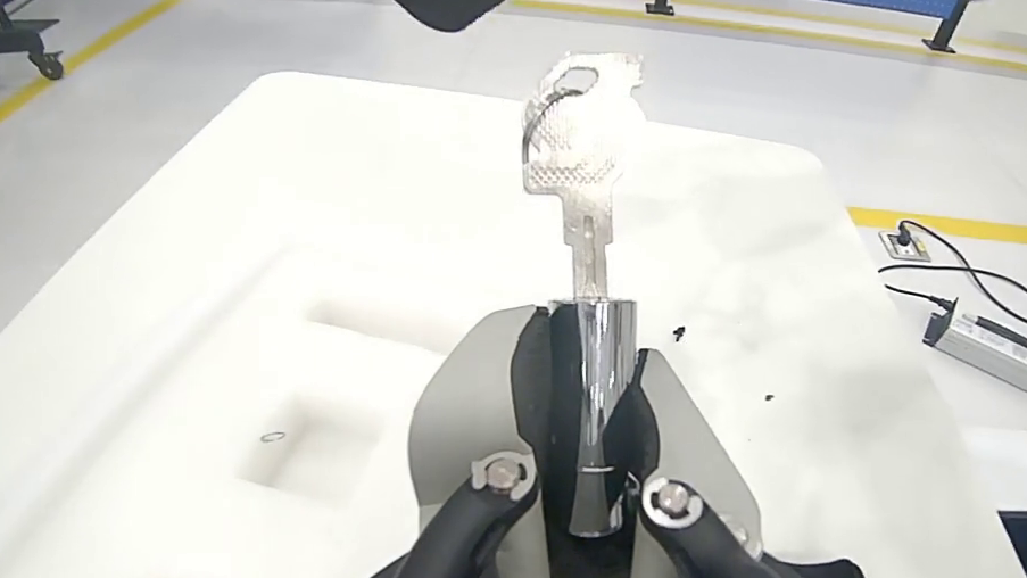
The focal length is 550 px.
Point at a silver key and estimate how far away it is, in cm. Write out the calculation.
Pixel: (580, 133)
Edges: (584, 55), (584, 298)
Size in the image = 298 - 55 = 243 px
Real size ≈ 4.8 cm
Depth = focal length · real size / size in the image = 550 · 4.8 / 243 = 10.9 cm
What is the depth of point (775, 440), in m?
0.323
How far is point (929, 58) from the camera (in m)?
2.625
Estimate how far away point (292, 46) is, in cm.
204.1
